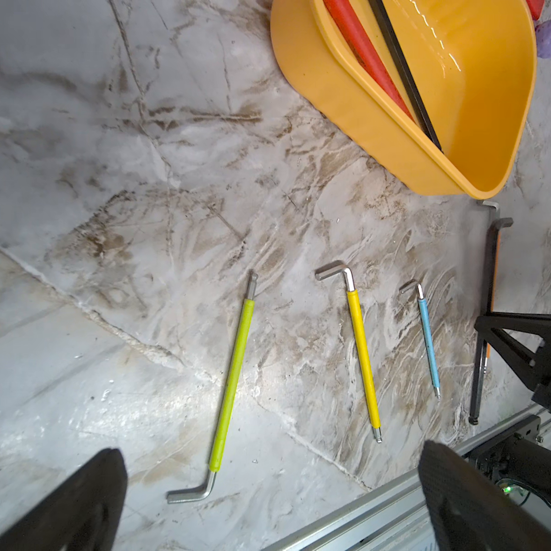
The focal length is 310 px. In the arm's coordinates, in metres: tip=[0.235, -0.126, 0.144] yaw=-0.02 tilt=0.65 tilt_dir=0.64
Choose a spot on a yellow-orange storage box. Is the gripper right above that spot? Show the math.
Yellow-orange storage box: pixel (362, 110)
Going straight down, the gripper lands at: (171, 351)
Gap right in the picture ≈ 0.117 m
Gap up in the picture ≈ 0.150 m
Picture right, in the arm's axes = (cos(yaw), sin(yaw)) = (cos(-0.02), sin(-0.02)) = (1.000, -0.020)
Picture up, in the arm's axes = (-sin(yaw), cos(yaw)) = (0.020, 1.000)
Move = gap right · picture right + gap up · picture up = 0.117 · (1.000, -0.020) + 0.150 · (0.020, 1.000) = (0.120, 0.148) m
Goal = tip + move = (0.235, -0.126) + (0.120, 0.148) = (0.355, 0.022) m
Distance to move = √(0.120² + 0.148²) = 0.191 m
Lined up (within 0.02 m)? 0.191 ≥ 0.02, so no
